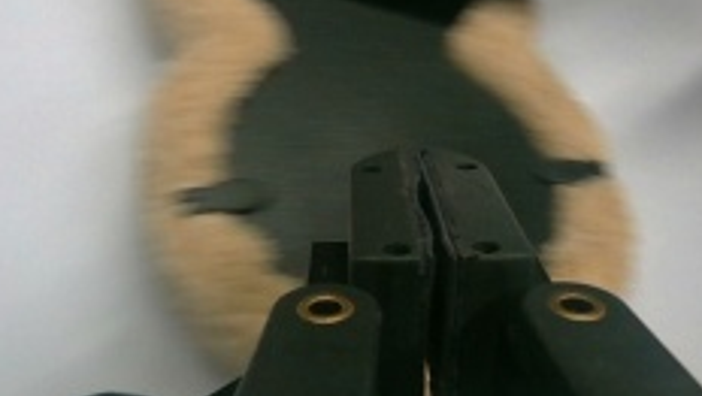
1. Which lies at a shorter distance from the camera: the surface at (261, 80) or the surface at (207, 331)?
the surface at (207, 331)
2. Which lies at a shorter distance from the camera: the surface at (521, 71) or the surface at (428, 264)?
the surface at (428, 264)
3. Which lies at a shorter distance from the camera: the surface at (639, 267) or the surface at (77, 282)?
the surface at (77, 282)
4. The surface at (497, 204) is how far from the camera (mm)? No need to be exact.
approximately 96 millimeters
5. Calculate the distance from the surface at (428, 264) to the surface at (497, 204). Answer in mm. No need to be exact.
approximately 16 millimeters
